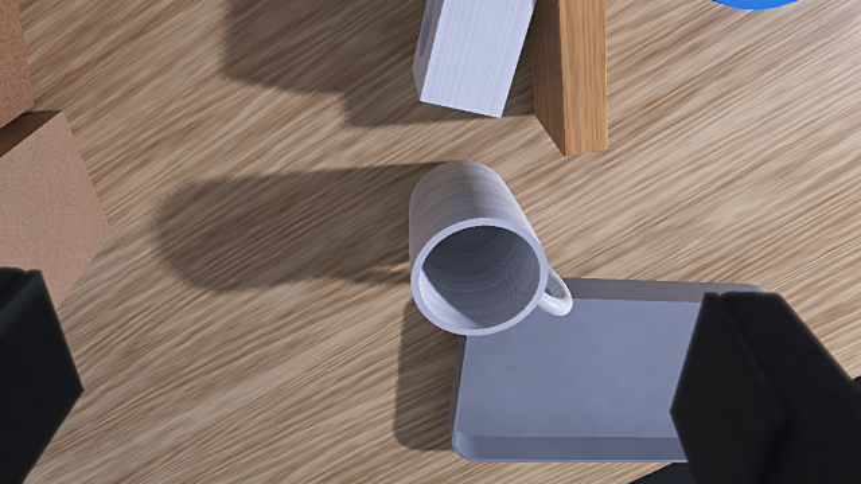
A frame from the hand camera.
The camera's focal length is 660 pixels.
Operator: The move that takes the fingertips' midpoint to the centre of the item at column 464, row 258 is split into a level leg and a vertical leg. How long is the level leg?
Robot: 0.134m.
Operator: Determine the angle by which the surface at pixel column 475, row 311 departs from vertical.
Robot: 1 degree.
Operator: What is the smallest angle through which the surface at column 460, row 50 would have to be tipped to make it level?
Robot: 0 degrees.
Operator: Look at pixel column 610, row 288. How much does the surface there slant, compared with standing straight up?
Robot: 0 degrees.
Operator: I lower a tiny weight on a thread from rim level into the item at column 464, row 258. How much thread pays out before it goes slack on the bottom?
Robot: 0.077m.
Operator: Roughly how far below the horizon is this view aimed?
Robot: 61 degrees.
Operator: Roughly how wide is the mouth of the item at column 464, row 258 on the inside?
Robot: 0.064m.
